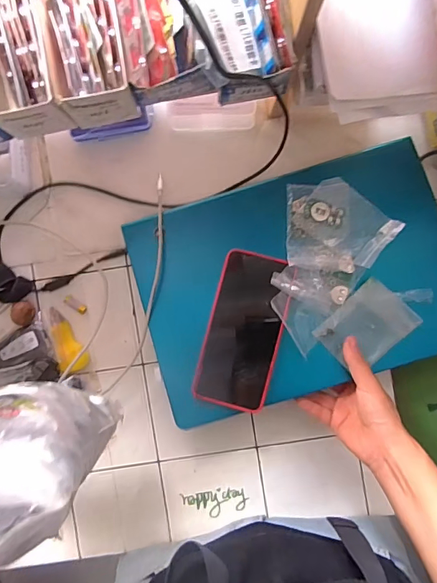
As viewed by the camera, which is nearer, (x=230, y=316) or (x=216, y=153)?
(x=216, y=153)

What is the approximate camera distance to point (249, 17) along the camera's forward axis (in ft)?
1.137

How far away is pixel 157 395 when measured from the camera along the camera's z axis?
1.709 ft

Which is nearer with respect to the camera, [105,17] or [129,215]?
[105,17]

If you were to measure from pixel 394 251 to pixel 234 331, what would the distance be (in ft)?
1.539

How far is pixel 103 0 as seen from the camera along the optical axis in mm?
345

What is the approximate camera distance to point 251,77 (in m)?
0.337

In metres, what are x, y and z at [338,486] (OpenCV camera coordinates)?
(0.146, 0.237, 0.521)

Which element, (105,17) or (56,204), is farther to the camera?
(56,204)

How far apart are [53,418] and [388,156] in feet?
1.444

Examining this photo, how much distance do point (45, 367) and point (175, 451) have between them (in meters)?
0.183

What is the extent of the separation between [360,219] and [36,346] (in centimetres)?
39.7

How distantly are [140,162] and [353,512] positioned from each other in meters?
0.486

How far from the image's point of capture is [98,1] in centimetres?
34.5

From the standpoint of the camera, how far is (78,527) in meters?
0.525

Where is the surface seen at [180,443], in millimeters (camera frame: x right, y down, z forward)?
(-46, 185, 522)

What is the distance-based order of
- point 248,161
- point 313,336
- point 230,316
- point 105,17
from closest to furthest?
point 105,17
point 313,336
point 248,161
point 230,316

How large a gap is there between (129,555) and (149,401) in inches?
7.36

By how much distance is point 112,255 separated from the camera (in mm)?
503

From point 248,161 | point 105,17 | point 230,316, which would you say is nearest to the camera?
point 105,17

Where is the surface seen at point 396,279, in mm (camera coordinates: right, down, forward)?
(206, -14, 496)

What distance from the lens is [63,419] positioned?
28.0cm

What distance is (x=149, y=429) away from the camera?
1.711 feet
